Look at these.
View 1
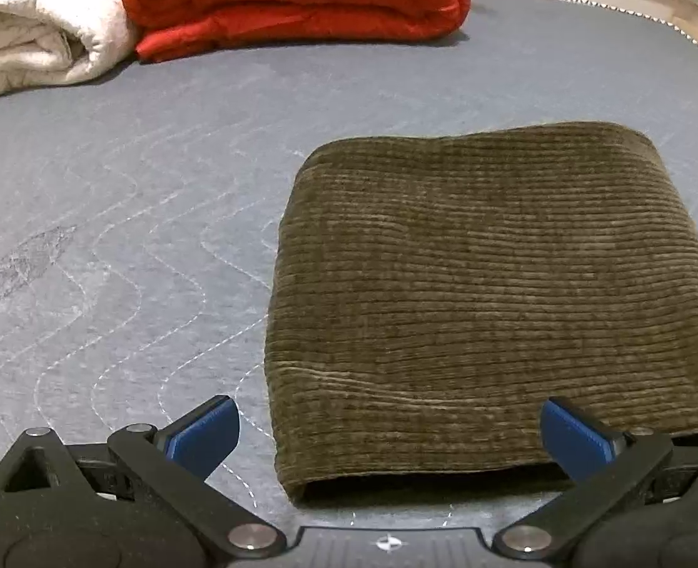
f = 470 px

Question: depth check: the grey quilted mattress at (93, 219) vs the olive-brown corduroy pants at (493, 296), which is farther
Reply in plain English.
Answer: My answer is the grey quilted mattress.

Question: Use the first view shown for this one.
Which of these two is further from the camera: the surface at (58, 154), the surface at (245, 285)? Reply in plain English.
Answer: The surface at (58, 154) is deeper.

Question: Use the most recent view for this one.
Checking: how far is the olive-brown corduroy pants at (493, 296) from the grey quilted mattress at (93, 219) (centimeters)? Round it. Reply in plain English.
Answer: It comes to 40 centimetres.

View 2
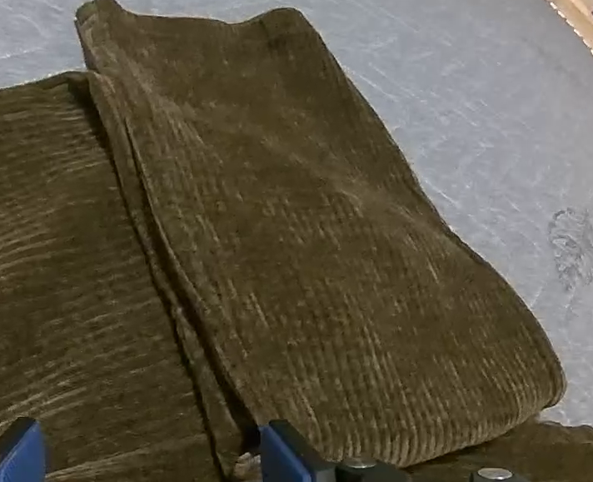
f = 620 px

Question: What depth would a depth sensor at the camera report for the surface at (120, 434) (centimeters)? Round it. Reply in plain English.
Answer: About 25 centimetres from the camera.

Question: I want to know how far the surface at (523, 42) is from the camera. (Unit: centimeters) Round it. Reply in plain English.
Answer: Close to 94 centimetres.

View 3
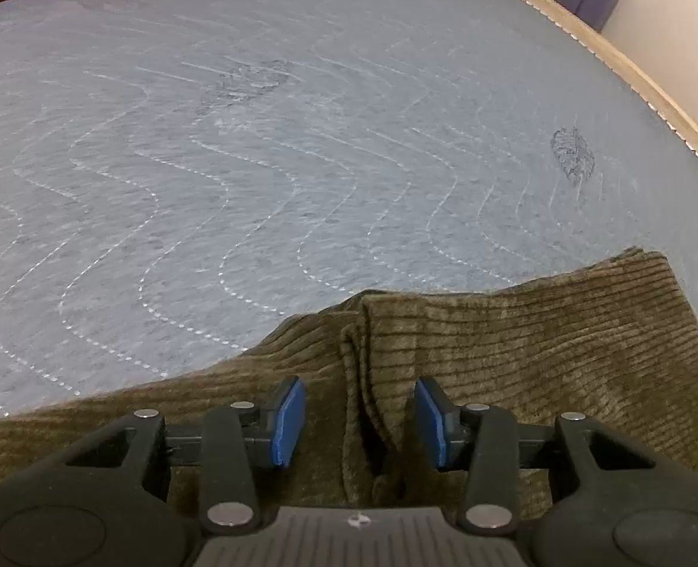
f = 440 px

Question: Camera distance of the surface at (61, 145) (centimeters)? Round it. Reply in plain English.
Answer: 30 centimetres.

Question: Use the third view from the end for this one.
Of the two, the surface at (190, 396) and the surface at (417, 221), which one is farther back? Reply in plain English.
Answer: That's the surface at (190, 396).

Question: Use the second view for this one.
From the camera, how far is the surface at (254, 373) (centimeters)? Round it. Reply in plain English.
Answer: It's about 29 centimetres away.

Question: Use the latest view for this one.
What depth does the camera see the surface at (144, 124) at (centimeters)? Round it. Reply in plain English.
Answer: Estimated at 34 centimetres.

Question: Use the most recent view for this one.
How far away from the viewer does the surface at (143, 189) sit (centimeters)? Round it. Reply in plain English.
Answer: Close to 30 centimetres.

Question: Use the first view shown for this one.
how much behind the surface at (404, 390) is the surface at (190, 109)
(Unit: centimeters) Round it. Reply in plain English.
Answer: The gap is 39 centimetres.

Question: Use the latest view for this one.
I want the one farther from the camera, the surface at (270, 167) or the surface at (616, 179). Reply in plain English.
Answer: The surface at (616, 179) is deeper.

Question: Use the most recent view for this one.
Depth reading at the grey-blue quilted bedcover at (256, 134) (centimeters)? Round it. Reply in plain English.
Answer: Maybe 36 centimetres.

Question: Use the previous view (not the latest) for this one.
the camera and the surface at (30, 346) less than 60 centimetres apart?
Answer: Yes.

